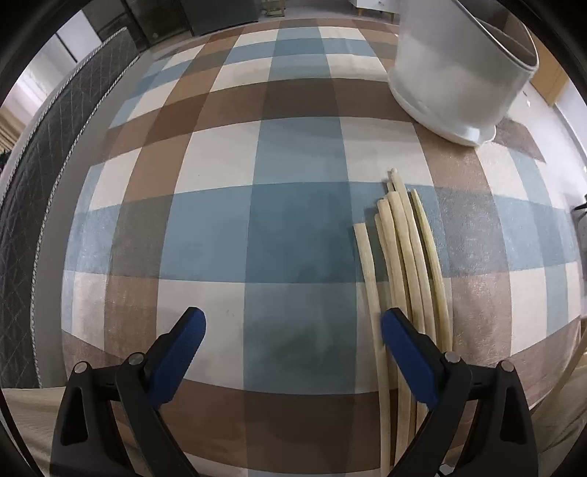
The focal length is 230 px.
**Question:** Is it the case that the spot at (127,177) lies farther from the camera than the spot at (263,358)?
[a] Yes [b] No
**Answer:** [a]

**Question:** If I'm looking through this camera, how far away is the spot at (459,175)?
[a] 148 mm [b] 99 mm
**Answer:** [a]

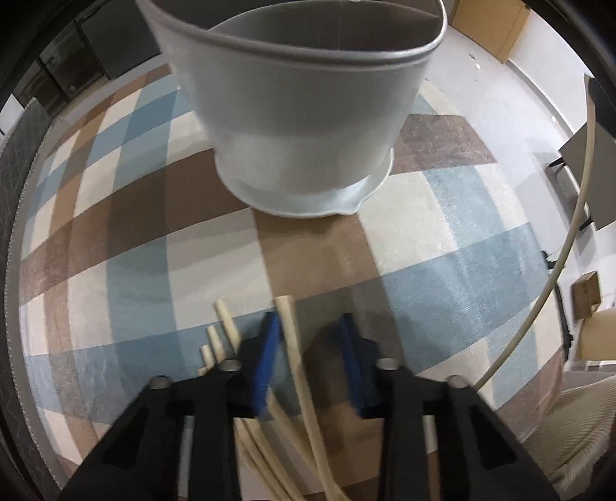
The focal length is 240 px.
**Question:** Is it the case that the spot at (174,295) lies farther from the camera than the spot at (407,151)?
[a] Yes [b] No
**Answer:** [b]

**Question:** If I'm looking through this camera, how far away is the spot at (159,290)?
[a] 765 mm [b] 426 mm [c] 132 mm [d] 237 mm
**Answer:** [c]

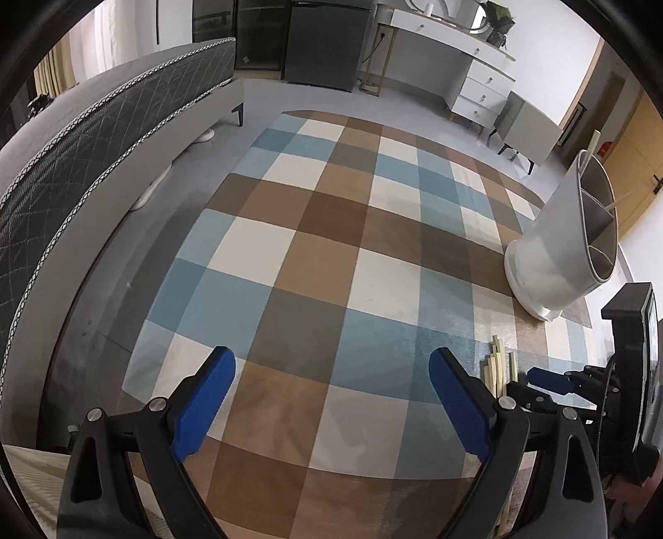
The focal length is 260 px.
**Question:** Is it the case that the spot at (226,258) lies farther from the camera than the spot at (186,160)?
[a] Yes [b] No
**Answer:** [b]

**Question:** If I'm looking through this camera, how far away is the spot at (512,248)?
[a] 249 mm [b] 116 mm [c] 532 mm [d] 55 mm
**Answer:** [a]

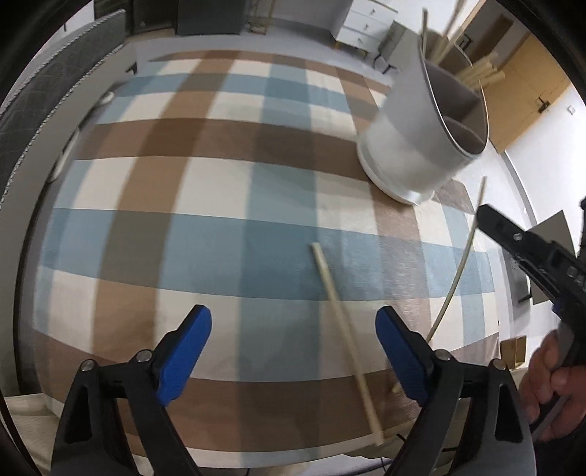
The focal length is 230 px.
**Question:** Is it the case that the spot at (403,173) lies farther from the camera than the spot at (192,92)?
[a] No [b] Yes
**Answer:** [a]

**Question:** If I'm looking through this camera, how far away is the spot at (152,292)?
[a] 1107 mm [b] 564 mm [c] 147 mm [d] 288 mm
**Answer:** [c]

